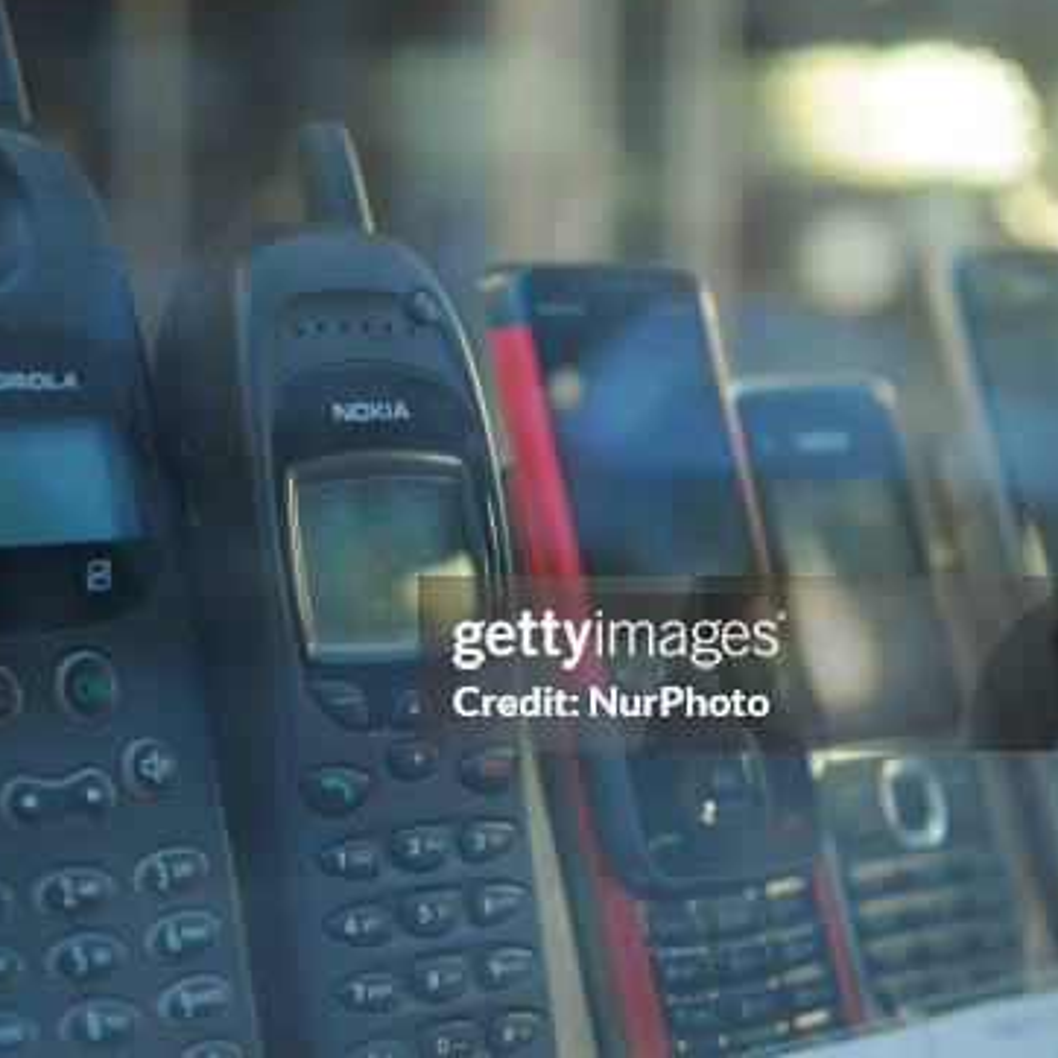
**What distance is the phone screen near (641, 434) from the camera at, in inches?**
21.0 inches

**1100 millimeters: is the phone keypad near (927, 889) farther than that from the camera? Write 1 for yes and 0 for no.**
0

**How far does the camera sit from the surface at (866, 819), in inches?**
21.6 inches

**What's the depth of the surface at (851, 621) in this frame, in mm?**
510 millimeters

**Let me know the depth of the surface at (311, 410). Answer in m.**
0.484 meters

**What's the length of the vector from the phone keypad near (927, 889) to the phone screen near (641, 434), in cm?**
9.7 centimeters

